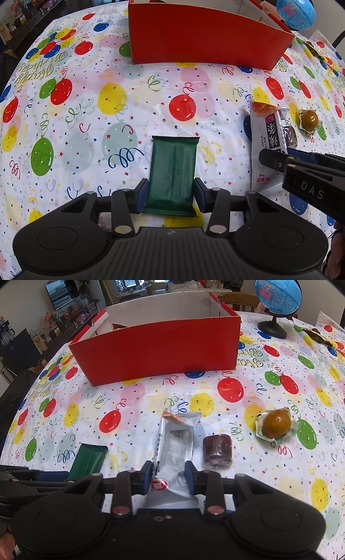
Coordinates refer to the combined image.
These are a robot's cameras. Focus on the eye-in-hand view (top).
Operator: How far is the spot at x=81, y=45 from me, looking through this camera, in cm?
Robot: That's 24.2 centimeters.
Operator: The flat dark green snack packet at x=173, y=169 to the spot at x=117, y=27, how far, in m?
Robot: Best guess: 0.323 meters.
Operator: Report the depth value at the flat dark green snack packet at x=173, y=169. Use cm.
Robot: 16.4 centimeters, roughly.
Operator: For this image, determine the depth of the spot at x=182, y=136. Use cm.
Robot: 18.3 centimeters from the camera.
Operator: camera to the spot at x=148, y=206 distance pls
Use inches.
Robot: 5.9 inches.
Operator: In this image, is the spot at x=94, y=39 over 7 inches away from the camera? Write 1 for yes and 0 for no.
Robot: 1
